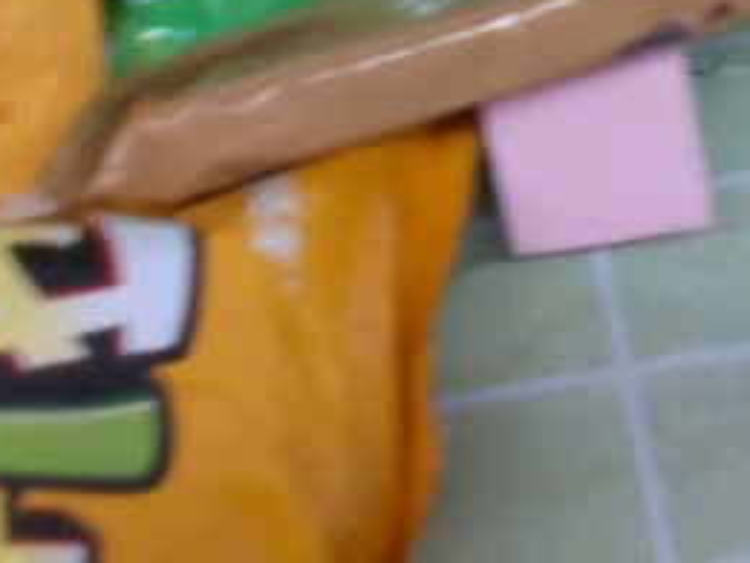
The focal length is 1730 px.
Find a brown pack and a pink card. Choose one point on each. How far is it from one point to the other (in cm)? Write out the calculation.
Brown pack: pixel (442, 44), depth ≈ 27.8 cm
Pink card: pixel (598, 154), depth ≈ 29.7 cm
Difference across the image ≈ 3.2 cm
Depth difference = 29.7 - 27.8 = 1.9 cm
Total distance = sqrt(difference across the image^2 + depth difference^2) = sqrt(3.2^2 + 1.9^2) = 3.7 cm
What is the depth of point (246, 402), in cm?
23.3
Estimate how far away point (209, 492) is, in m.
0.220
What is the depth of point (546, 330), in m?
0.310
